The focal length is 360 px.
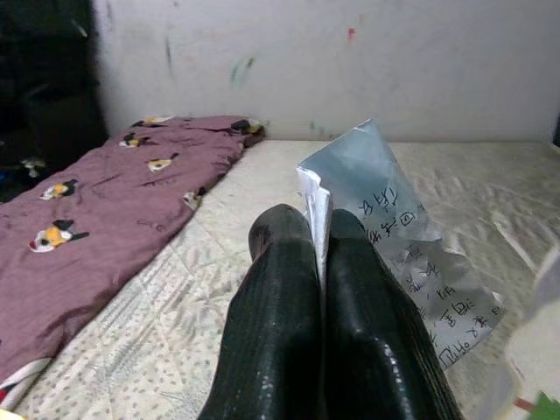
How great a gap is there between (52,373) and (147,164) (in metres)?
0.76

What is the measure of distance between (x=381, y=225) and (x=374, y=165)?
2.0 centimetres

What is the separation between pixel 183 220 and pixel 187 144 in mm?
477

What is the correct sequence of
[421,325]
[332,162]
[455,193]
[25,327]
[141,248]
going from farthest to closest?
[455,193] → [141,248] → [25,327] → [332,162] → [421,325]

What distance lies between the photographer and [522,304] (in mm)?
601

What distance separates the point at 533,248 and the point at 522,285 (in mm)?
133

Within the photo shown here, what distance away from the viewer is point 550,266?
564 mm

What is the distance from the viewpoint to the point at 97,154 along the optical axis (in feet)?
4.23

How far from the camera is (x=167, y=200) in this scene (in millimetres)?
952

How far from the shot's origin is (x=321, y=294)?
6.8cm

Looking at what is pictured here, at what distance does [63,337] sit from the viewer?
59.0 cm

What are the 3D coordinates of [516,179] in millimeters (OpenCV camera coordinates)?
(646, -75, 961)

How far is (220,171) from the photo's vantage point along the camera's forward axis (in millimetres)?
1122

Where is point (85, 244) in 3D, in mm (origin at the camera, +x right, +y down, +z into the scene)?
(-443, 85, 812)

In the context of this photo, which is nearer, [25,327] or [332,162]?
[332,162]

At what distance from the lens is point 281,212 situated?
0.09m

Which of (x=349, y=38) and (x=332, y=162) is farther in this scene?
(x=349, y=38)

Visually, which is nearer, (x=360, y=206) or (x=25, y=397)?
(x=360, y=206)

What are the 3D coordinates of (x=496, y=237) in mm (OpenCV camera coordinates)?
(468, 65, 760)

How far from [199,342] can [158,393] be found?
0.309 feet

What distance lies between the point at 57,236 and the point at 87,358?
1.324ft

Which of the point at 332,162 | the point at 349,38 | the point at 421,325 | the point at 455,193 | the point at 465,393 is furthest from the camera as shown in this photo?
the point at 349,38

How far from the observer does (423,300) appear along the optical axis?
12.3cm
